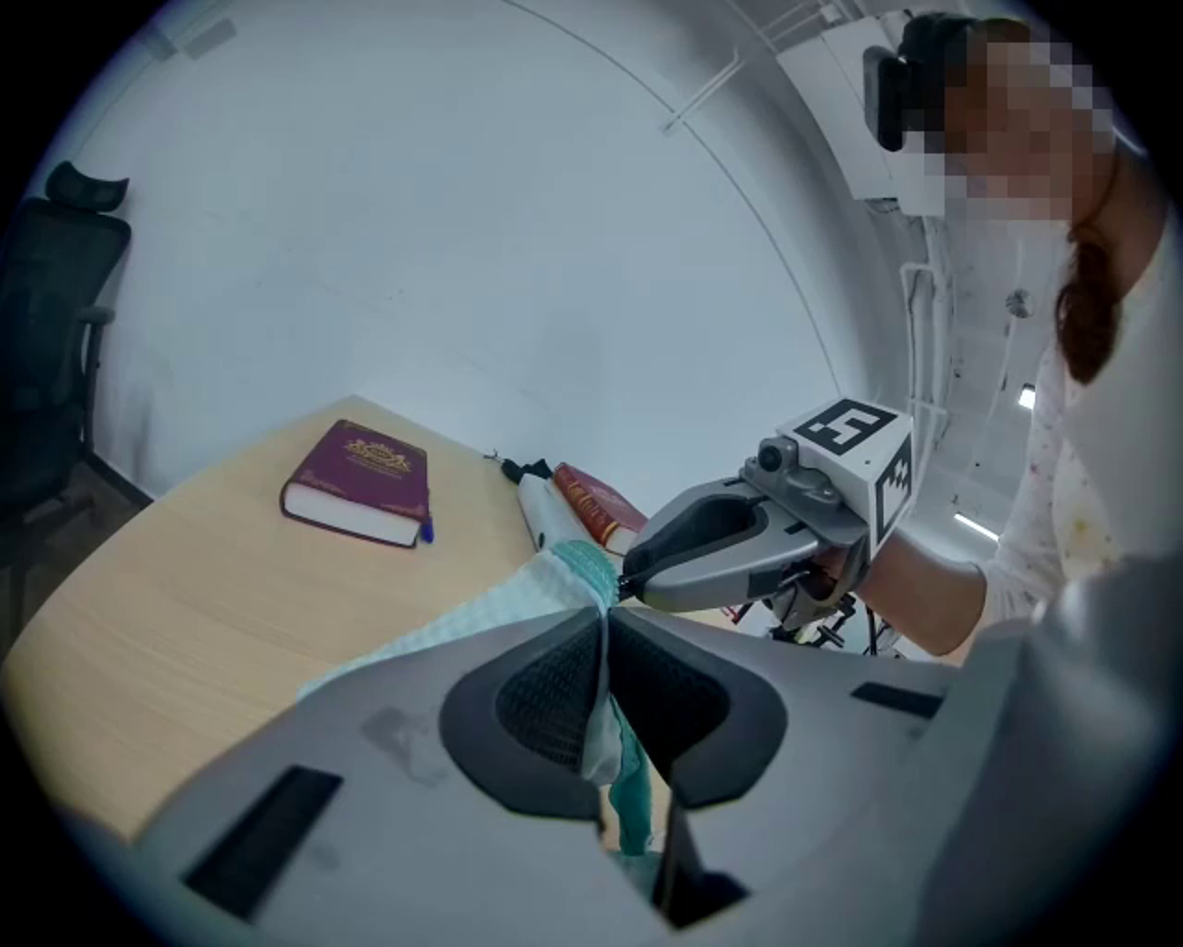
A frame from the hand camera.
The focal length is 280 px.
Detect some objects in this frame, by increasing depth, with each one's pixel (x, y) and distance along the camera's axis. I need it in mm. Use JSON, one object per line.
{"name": "red book", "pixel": [357, 479], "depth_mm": 262}
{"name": "red book", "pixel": [601, 509], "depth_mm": 460}

